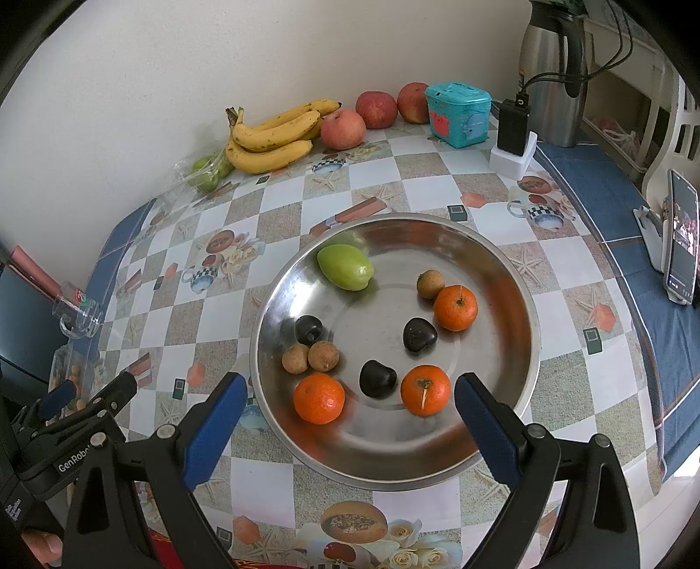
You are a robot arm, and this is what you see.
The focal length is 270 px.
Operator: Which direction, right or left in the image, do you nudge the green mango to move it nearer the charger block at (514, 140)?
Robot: Right.
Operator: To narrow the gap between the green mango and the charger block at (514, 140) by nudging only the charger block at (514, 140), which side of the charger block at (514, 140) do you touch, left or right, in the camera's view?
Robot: Right.
